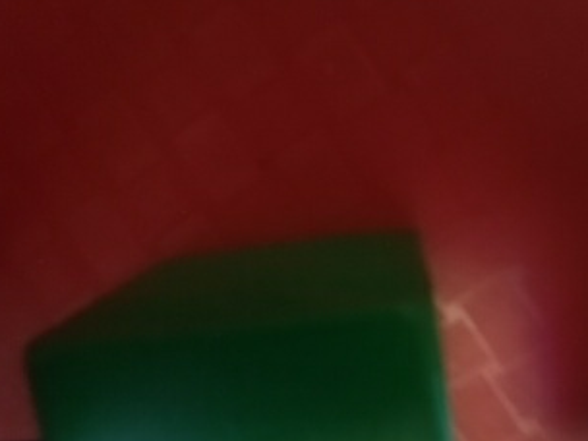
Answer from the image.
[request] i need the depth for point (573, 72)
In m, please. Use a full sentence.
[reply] The camera is separated from point (573, 72) by 0.06 m.
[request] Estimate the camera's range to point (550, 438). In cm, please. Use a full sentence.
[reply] Point (550, 438) lies at roughly 7 cm from the camera.
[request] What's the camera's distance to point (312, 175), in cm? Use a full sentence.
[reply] From the lens, point (312, 175) is about 7 cm away.
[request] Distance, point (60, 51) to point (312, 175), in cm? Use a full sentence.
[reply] Going straight from point (60, 51) to point (312, 175) covers 3 cm.
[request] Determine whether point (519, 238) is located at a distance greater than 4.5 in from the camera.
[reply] Nope.
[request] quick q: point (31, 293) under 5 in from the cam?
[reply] Yep.
